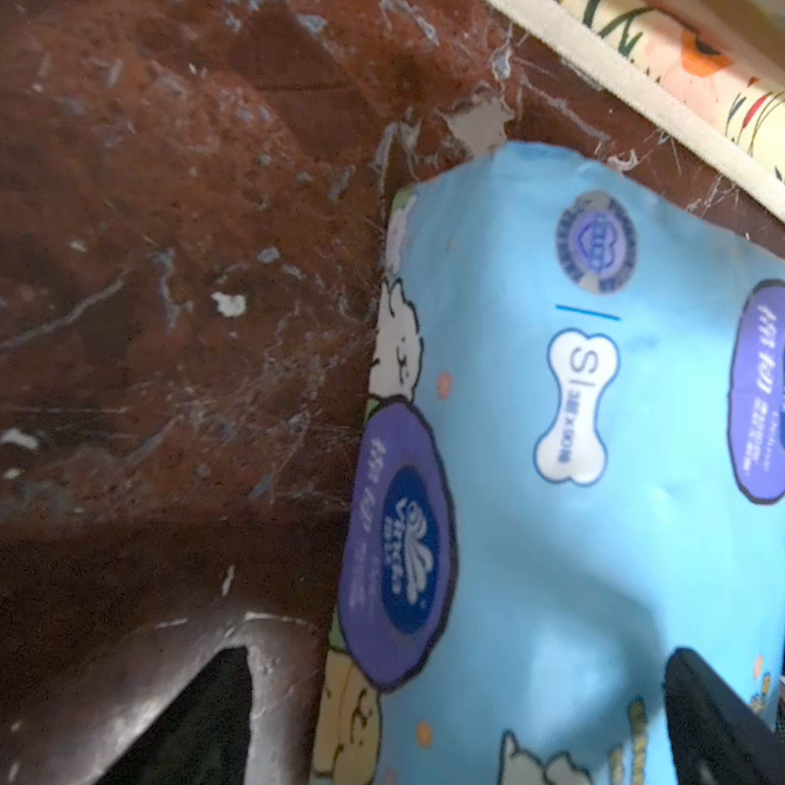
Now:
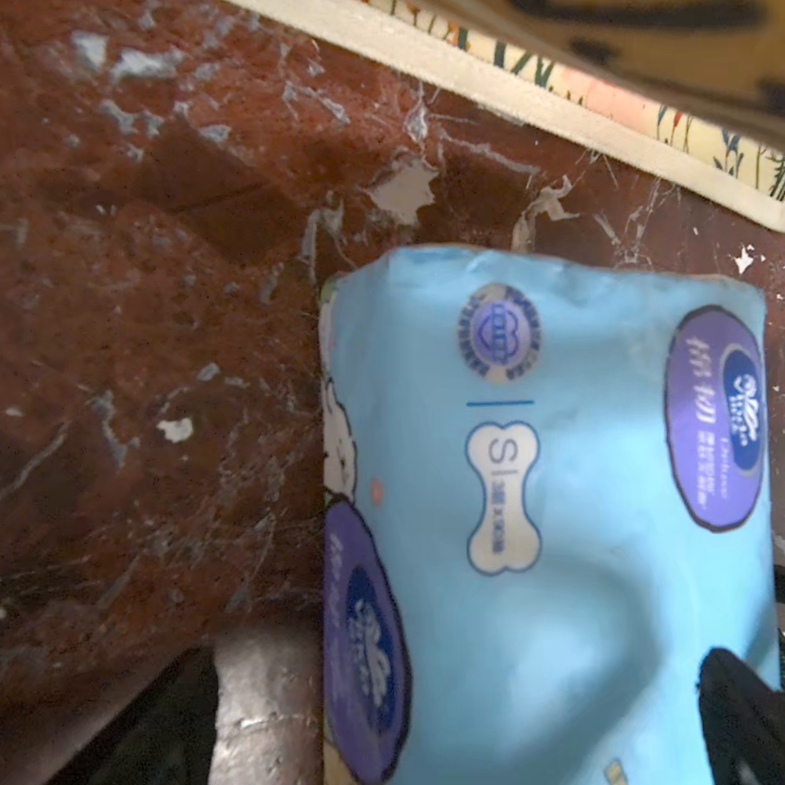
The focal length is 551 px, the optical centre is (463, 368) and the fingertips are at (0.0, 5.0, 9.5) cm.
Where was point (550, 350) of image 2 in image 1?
[641, 272]
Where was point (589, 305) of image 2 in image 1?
[681, 240]
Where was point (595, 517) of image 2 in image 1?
[657, 450]
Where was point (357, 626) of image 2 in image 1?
[395, 526]
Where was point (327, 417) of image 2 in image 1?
[384, 322]
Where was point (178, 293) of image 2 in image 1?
[252, 170]
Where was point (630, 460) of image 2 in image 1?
[695, 403]
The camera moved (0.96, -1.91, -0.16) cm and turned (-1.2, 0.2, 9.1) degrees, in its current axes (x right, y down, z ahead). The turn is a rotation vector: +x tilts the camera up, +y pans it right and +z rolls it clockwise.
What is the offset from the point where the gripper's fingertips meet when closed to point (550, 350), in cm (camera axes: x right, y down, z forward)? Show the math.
Match in image 1: (641, 272)
Lens distortion: small
Without the rotation = (641, 272) rotated by (1.2, -0.2, -9.1) degrees = (621, 233)
Disparity in y = 233 - 350 = -117 px
Pixels from centre = 233 - 368 = -135 px
Depth = (focal length * move down - pixels from centre * move ahead) / disparity = (551 * (-1.91) - (-135) * (-0.16)) / (-117) = (-1052.41 - 21.6) / (-117) = -1074.01 / (-117) = 9.2 cm
Right of the camera = (x - centre x) * depth / focal length = (550 - 463) * 9.2 / 551 = 1.5 cm
Down from the camera = (y - centre y) * depth / focal length = (350 - 368) * 9.2 / 551 = -0.3 cm
From the fingertips = (right, down, depth) - fingertips = (1.5, -0.3, 9.2) - (0.0, 5.0, 9.5) = (1.5, -5.3, -0.3) cm
Would closing now pinch that exact spot? no
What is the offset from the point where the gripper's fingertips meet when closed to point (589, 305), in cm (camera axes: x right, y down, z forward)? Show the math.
Match in image 1: (681, 240)
Lens distortion: small
Without the rotation = (681, 240) rotated by (1.2, -0.2, -9.1) degrees = (656, 195)
Disparity in y = 195 - 305 = -110 px
Pixels from centre = 195 - 368 = -173 px
Depth = (focal length * move down - pixels from centre * move ahead) / disparity = (551 * (-1.91) - (-173) * (-0.16)) / (-110) = (-1052.41 - 27.68) / (-110) = -1080.09 / (-110) = 9.8 cm
Right of the camera = (x - centre x) * depth / focal length = (589 - 463) * 9.8 / 551 = 2.2 cm
Down from the camera = (y - centre y) * depth / focal length = (305 - 368) * 9.8 / 551 = -1.1 cm
From the fingertips = (right, down, depth) - fingertips = (2.2, -1.1, 9.8) - (0.0, 5.0, 9.5) = (2.2, -6.1, 0.3) cm
Would closing now pinch that exact spot? no
